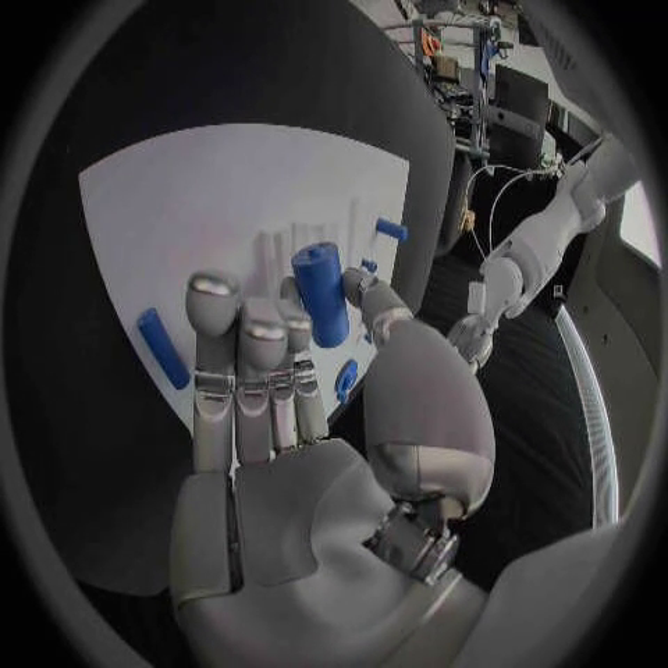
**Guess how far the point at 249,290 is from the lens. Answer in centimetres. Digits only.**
14.0

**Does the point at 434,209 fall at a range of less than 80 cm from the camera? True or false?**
True.

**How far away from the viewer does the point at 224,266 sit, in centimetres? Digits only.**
11.8

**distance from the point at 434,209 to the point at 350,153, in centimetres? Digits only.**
41.4

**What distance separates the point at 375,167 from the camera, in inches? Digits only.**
7.3

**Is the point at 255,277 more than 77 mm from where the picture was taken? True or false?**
True.

